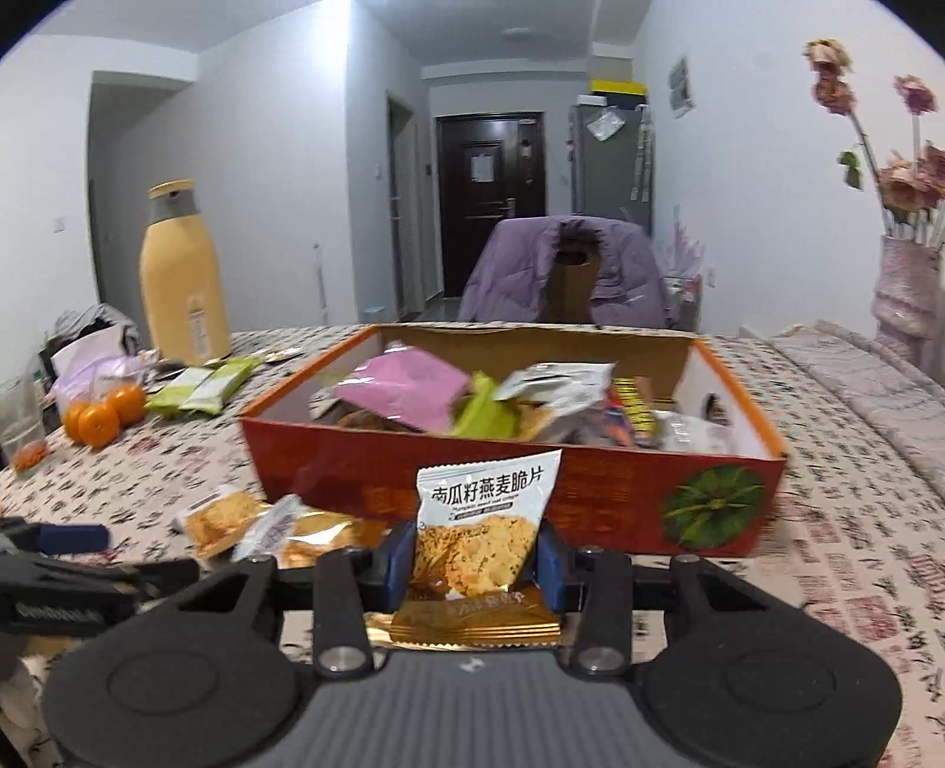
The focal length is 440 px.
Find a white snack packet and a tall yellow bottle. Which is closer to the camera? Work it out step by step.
White snack packet: at (480, 513), depth ≈ 14.5 cm
Tall yellow bottle: at (182, 292), depth ≈ 54.0 cm
Compare the depths: 14.5 < 54.0
Closer: white snack packet
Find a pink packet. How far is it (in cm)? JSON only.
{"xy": [405, 385], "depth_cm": 27.2}
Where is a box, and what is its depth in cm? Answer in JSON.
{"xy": [628, 500], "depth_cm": 21.6}
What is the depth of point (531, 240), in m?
1.166
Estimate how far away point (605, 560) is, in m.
0.092
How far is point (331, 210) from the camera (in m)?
2.487
